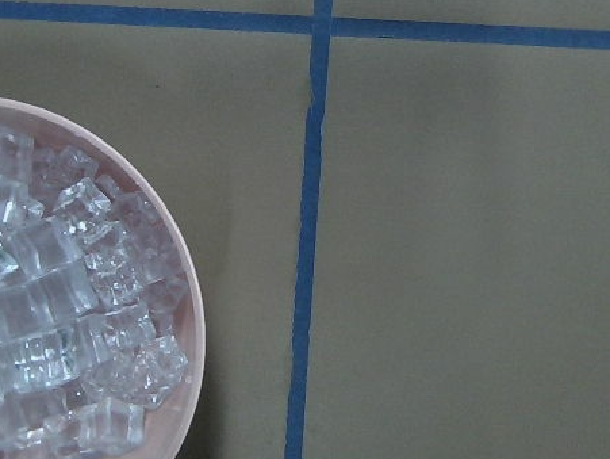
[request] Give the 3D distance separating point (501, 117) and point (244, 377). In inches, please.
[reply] Looks like 8.0in.
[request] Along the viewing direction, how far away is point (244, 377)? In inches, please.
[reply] 14.1in from the camera.
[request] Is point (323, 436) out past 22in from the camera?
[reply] no
